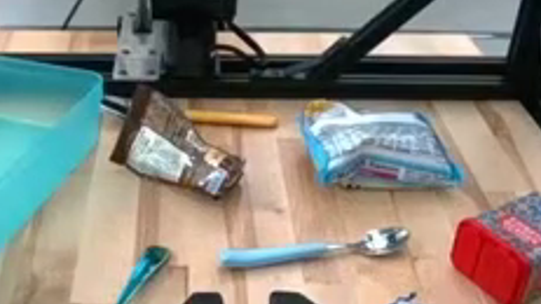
what length is the snack packet at pixel [373, 148]
[A] 62 mm
[B] 125 mm
Answer: [B]
